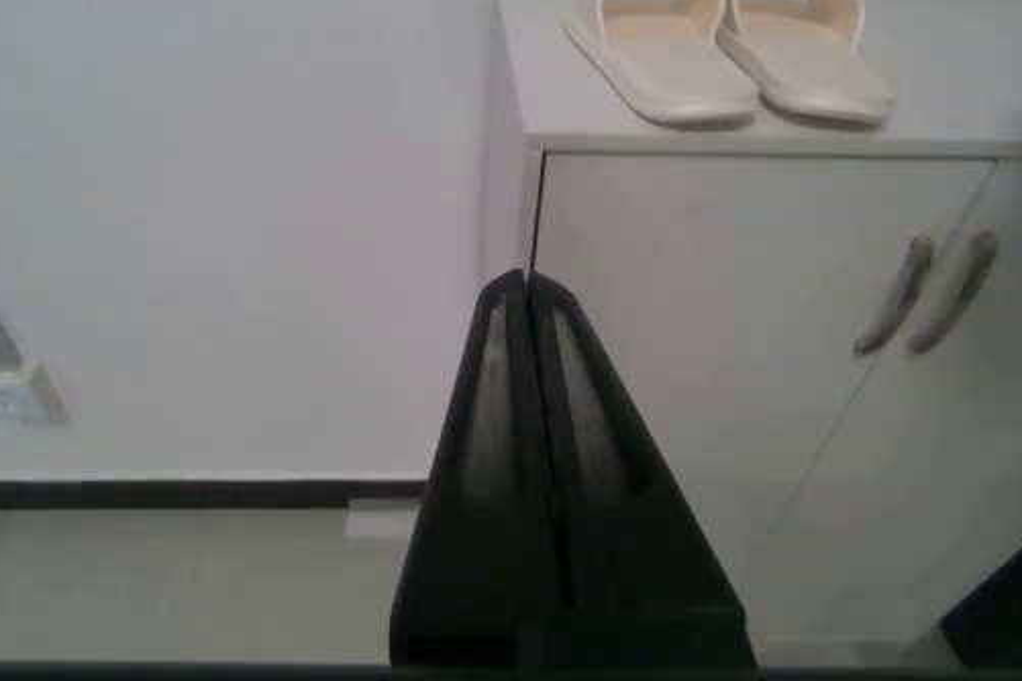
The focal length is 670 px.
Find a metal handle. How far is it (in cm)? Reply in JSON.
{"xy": [984, 249], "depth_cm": 33.4}
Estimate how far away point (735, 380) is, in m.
0.395
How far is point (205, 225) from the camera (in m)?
0.588
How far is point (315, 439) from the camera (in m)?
0.776
